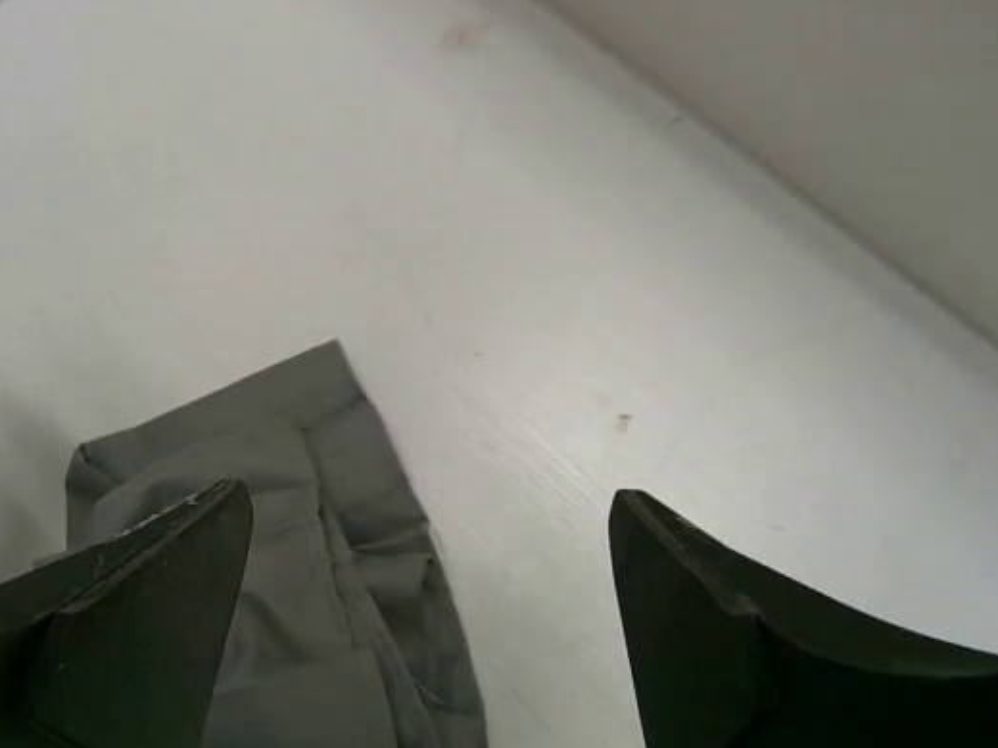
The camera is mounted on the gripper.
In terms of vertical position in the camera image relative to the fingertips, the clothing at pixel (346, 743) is further down.
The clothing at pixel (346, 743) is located 9.9 inches from the end effector's fingertips.
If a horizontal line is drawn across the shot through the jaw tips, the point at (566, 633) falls below it.
